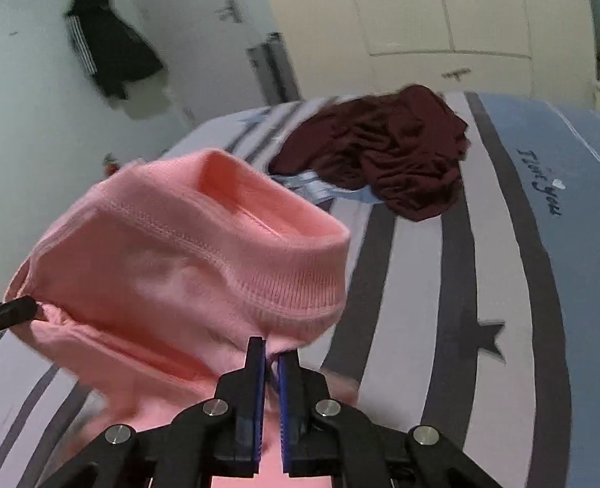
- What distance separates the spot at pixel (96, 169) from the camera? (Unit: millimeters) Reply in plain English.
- From where the picture was taken, the spot at pixel (96, 169) is about 1755 millimetres away.
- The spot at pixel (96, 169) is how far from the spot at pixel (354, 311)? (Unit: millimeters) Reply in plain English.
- Straight-line distance, the spot at pixel (354, 311) to the spot at pixel (96, 169): 2091 millimetres.
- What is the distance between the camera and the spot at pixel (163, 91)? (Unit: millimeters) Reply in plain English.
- The depth of the spot at pixel (163, 91) is 2196 millimetres.
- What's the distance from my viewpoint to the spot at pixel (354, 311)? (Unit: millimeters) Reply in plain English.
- The spot at pixel (354, 311) sits 304 millimetres from the camera.
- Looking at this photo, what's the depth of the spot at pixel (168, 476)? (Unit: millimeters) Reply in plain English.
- The depth of the spot at pixel (168, 476) is 46 millimetres.
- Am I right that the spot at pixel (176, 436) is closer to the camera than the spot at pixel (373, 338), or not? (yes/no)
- yes
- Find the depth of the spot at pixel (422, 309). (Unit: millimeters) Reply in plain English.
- The z-distance from the camera to the spot at pixel (422, 309) is 283 millimetres.
